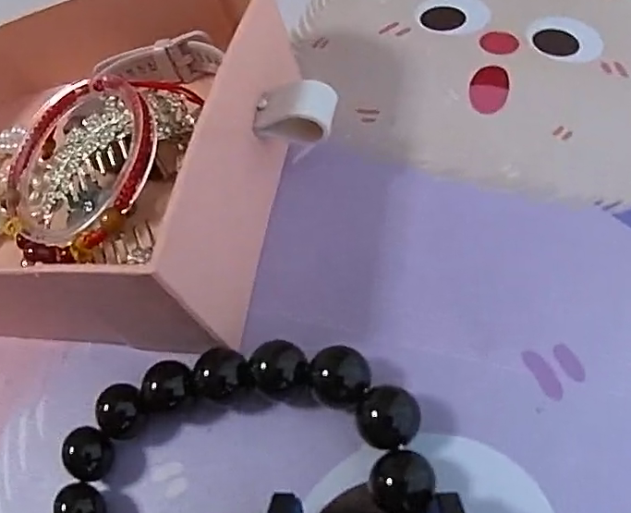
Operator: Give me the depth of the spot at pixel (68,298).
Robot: Approx. 0.133 metres
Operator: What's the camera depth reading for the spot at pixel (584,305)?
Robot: Approx. 0.138 metres
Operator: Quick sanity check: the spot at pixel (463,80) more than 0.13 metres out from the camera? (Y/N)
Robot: Y
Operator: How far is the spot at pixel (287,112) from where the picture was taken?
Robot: Approx. 0.153 metres
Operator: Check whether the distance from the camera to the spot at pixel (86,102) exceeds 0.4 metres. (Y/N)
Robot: N
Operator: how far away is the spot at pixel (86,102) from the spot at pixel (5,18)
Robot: Approx. 0.235 metres
